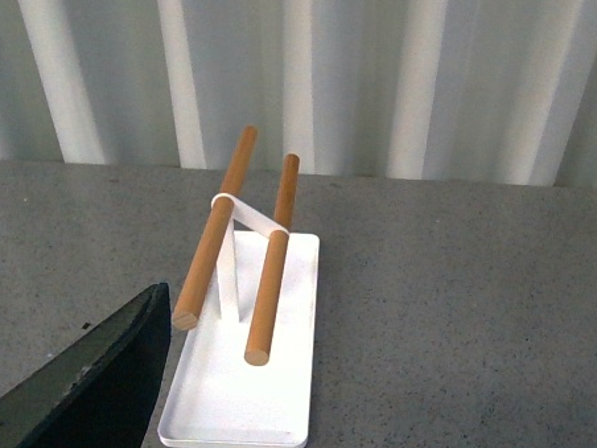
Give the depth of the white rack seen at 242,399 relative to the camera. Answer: ~16.2 inches
